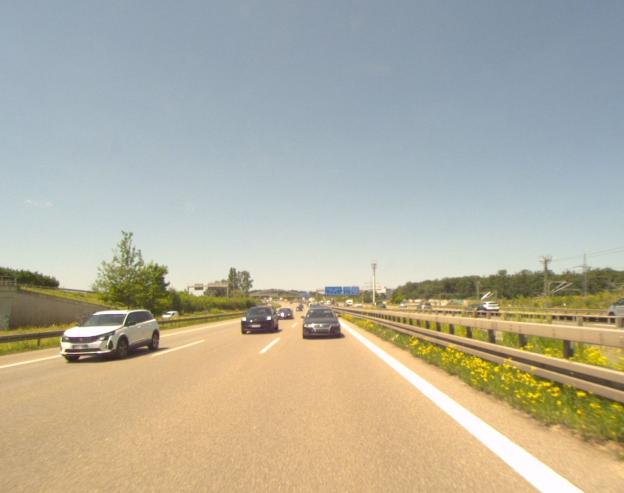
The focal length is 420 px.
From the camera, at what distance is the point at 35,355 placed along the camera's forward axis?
55.9 feet

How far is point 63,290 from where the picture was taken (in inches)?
2800

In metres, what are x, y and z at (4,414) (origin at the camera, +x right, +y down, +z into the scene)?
(-5.23, 2.85, 6.89)

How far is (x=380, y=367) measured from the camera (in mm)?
10670

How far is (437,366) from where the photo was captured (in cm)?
949

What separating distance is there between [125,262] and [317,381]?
42.0 meters

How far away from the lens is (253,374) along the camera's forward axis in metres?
10.2

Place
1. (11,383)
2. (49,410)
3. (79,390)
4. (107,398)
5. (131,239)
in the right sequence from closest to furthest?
(49,410) → (107,398) → (79,390) → (11,383) → (131,239)

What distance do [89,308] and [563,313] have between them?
2804 inches

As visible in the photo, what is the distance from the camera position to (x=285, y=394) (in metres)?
7.63

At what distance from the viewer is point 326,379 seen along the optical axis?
9.11 m

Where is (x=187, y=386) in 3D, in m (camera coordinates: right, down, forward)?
(-2.68, 3.01, 8.72)

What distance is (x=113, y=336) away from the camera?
13.4 m

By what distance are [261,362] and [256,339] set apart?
905 cm

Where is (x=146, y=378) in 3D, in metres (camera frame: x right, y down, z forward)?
(-4.13, 3.27, 10.13)

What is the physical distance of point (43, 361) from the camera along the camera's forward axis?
1479 centimetres

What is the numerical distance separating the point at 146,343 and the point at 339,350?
7179mm

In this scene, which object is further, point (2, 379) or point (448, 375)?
point (2, 379)

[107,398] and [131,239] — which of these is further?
[131,239]

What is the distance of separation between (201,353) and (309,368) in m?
6.13

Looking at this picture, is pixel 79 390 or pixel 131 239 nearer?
pixel 79 390

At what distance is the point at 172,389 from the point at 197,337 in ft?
52.6

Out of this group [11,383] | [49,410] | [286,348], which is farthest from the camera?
[286,348]
